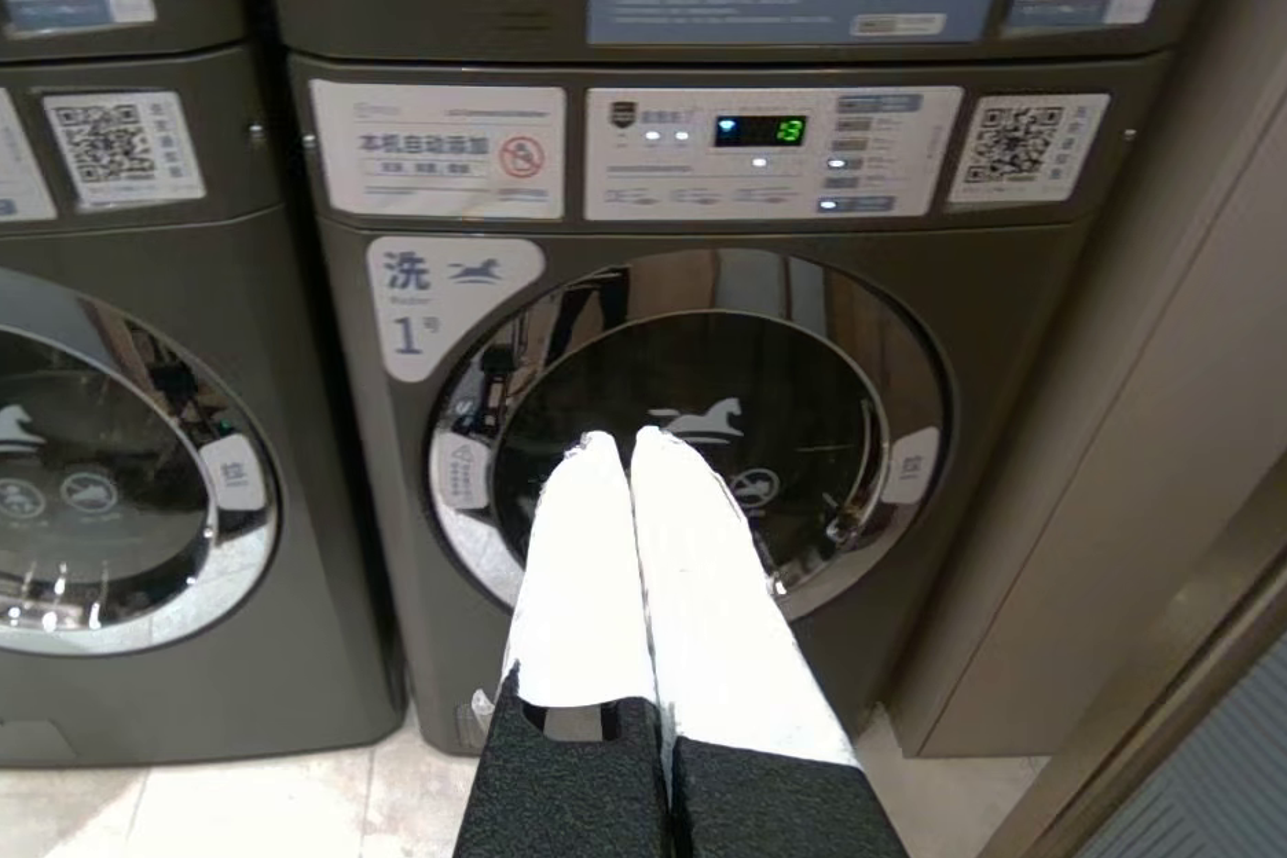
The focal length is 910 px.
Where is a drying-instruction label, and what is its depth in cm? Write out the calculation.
Position in the image: (431, 149)
Endpoints: (320, 146), (563, 154)
Apparent size = √((563 − 320)² + (154 − 146)²) = 243 px
Actual size ≈ 19.0 cm
Distance from the camera = focal length × actual size / apparent size = 910 × 19.0 / 243 = 71.2 cm
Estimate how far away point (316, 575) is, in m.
1.080
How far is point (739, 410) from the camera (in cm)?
90.1
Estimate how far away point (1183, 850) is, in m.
0.620
